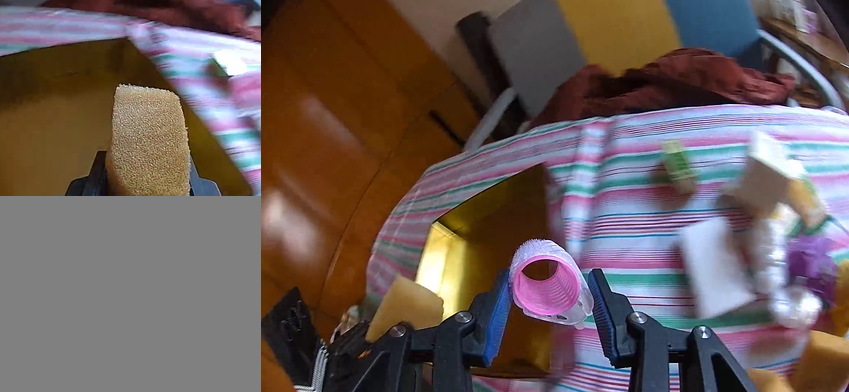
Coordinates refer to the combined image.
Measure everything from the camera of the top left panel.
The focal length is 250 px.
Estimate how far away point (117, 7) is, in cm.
60.3
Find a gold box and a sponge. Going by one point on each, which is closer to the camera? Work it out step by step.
Gold box: pixel (30, 133), depth ≈ 26.8 cm
Sponge: pixel (148, 154), depth ≈ 9.6 cm
Compare the depths: 9.6 < 26.8
Closer: sponge
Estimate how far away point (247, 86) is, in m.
0.421
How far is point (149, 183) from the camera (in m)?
0.087
